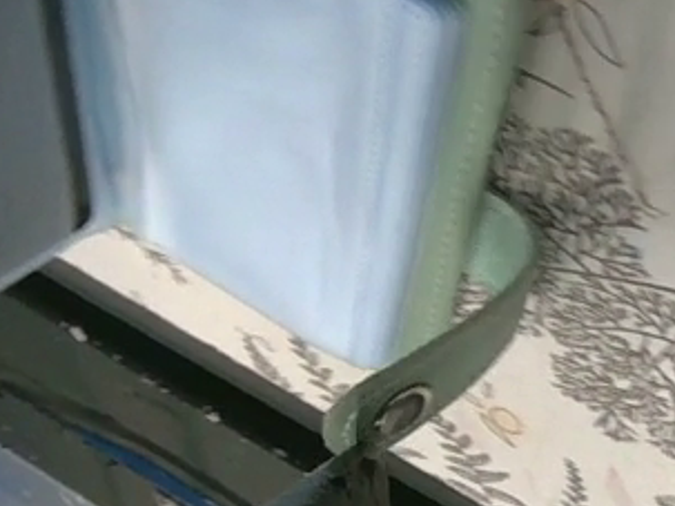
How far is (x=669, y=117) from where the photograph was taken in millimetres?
130

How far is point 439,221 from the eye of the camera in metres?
0.167

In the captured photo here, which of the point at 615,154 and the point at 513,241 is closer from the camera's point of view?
the point at 615,154

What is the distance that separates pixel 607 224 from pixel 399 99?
1.47 inches

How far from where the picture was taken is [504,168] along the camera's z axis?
6.15 inches

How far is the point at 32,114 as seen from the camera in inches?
7.33

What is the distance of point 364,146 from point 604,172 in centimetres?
4.0

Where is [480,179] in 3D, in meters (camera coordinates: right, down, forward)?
(0.024, -0.012, 0.160)

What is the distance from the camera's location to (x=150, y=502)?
0.357 metres

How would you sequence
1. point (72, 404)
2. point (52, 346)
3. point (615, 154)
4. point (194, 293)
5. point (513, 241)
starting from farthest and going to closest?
1. point (72, 404)
2. point (52, 346)
3. point (194, 293)
4. point (513, 241)
5. point (615, 154)

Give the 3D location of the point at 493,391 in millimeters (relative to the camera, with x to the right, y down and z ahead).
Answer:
(32, 28, 196)

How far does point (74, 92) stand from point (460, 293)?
0.077 meters

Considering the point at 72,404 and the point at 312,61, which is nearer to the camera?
the point at 312,61

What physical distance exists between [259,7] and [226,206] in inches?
1.90

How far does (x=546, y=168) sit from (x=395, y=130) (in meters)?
0.024

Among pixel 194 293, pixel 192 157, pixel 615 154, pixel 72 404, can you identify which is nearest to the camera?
pixel 615 154

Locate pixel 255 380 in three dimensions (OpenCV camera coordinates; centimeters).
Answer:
(-2.0, 3.3, 26.1)

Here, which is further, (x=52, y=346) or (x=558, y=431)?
(x=52, y=346)

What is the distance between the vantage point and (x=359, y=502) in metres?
0.128

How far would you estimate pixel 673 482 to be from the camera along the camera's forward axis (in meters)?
0.178

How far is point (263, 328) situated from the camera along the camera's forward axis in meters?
0.237

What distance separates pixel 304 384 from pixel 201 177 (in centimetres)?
7.0

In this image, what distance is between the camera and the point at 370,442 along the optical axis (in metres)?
0.147
